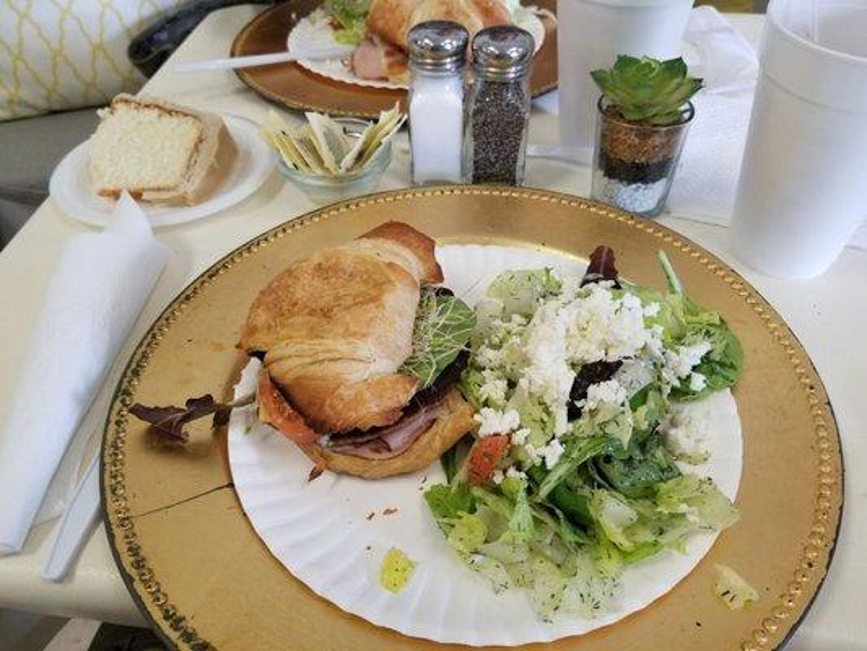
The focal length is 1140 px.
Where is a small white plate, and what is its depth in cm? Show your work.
Position in the image: (165, 215)
Endpoints: (54, 199), (274, 165)
Size in pixels = sqrt((274 - 54)^2 + (199 - 165)^2) = 223 px
Real size: about 14.0 cm
Depth = focal length * real size / size in pixels = 1140 * 14.0 / 223 = 71.6 cm
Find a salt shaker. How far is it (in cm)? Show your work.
Position in the image: (436, 101)
Endpoints: (435, 183), (438, 21)
Size in pixels = sqrt((438 - 435)^2 + (183 - 21)^2) = 162 px
Real size: about 9.6 cm
Depth = focal length * real size / size in pixels = 1140 * 9.6 / 162 = 67.6 cm
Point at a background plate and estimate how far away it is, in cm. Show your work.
Position in the image: (440, 576)
Endpoints: (249, 518), (732, 498)
Size in pixels = sqrt((732 - 249)^2 + (518 - 498)^2) = 483 px
Real size: about 22.0 cm
Depth = focal length * real size / size in pixels = 1140 * 22.0 / 483 = 51.9 cm
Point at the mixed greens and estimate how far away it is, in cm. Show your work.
Position in the image: (581, 433)
Endpoints: (535, 609), (662, 257)
Size in pixels = sqrt((662 - 535)^2 + (609 - 257)^2) = 374 px
Real size: about 17.4 cm
Depth = focal length * real size / size in pixels = 1140 * 17.4 / 374 = 53.0 cm
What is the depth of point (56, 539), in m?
0.517
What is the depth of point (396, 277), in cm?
56.5
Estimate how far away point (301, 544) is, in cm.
51.3
